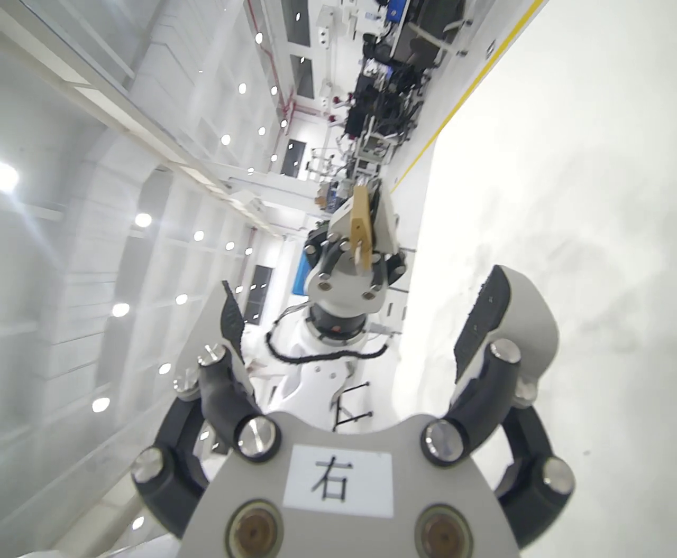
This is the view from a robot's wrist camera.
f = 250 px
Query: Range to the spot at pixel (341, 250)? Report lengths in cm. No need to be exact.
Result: approximately 19 centimetres
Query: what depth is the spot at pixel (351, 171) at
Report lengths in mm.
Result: approximately 5842 millimetres
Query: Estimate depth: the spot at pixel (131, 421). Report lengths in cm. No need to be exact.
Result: approximately 377 centimetres
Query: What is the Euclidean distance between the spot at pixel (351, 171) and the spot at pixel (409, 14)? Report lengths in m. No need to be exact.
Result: approximately 3.46 metres
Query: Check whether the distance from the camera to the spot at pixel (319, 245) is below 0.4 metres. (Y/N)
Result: Y
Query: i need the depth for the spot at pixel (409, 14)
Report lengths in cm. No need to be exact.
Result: approximately 244 centimetres
